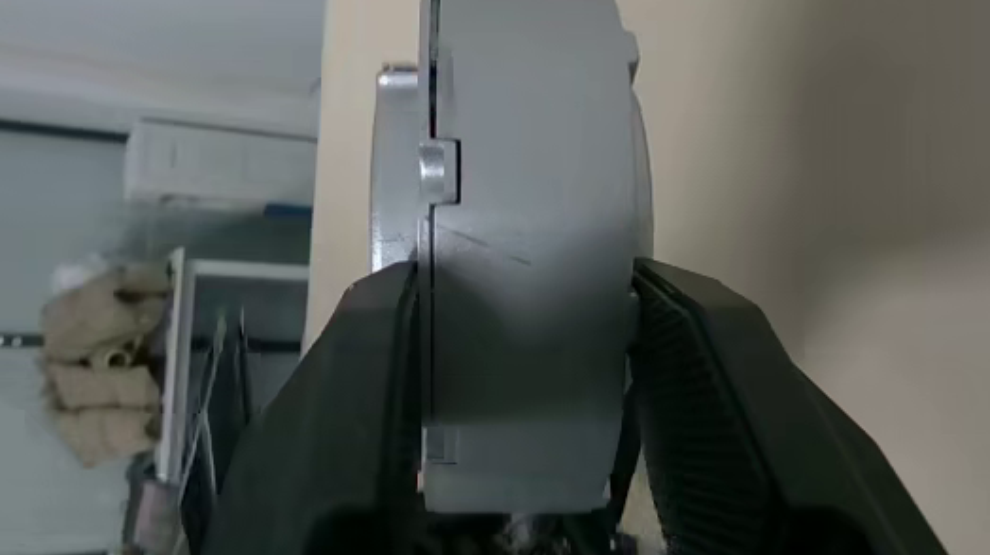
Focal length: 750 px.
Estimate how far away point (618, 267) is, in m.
0.086
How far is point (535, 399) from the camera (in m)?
0.090
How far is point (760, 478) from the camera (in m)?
0.061
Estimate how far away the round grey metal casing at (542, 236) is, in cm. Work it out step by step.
Actual size ~ 3.5 cm
Opposite edges: (371, 236), (650, 236)
Apparent size = 650 - 371 = 279 px
Depth = focal length * actual size / apparent size = 750 * 3.5 / 279 = 9.4 cm
